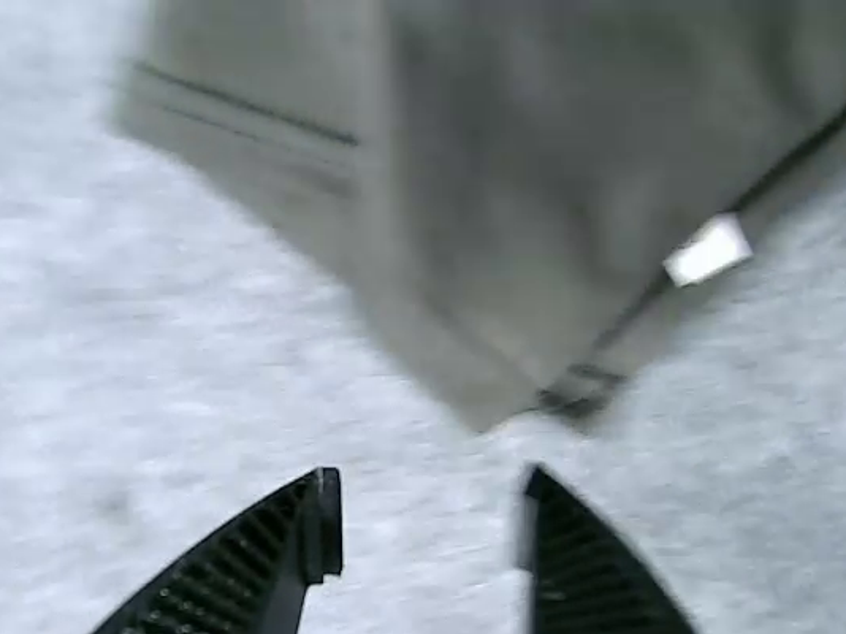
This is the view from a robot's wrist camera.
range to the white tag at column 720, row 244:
6.8 in.
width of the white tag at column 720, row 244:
0.4 in.
